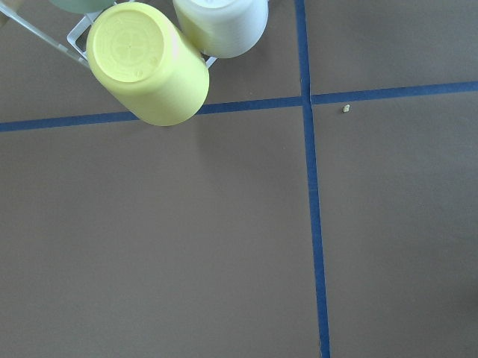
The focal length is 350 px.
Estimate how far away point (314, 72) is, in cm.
35.7
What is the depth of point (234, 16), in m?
0.217
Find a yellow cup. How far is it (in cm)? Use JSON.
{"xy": [142, 57], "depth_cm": 20.7}
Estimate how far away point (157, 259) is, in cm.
36.9
